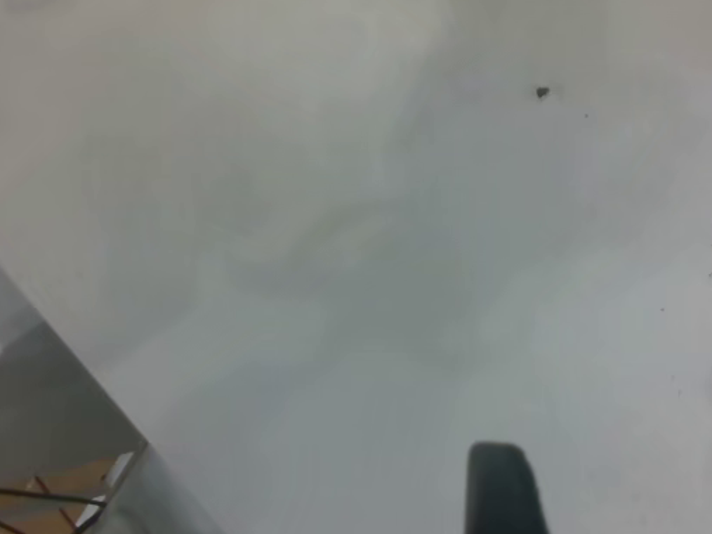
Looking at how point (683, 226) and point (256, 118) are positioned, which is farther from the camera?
point (256, 118)

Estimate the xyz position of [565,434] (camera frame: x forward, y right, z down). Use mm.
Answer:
(313, 76, 61)

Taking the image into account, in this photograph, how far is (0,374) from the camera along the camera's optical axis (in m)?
1.10

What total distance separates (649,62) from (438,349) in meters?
0.13

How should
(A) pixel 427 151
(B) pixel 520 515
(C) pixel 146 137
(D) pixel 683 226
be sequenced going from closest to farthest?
(B) pixel 520 515, (D) pixel 683 226, (A) pixel 427 151, (C) pixel 146 137

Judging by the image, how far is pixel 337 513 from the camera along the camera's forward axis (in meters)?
0.36

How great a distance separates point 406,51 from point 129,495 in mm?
639

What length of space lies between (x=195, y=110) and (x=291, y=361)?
12.8cm

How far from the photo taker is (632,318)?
0.993 feet

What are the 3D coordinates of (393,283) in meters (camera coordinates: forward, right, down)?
(0.349, 0.016, 0.007)

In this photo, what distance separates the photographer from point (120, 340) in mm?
423

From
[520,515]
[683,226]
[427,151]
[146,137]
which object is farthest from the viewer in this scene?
[146,137]

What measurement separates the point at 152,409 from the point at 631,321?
9.03 inches

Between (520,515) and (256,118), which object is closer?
(520,515)

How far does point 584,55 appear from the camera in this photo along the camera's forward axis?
1.032 feet

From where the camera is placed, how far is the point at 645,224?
0.30 metres

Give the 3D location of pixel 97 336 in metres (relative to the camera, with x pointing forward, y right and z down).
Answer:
(0.431, -0.131, 0.035)

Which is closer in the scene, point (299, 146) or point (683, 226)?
point (683, 226)

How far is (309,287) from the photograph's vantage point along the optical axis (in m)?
0.37

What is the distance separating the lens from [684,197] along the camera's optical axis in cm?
29.6

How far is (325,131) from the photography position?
1.209 feet

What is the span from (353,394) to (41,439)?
3.589ft

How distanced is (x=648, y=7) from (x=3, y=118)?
1.107 ft
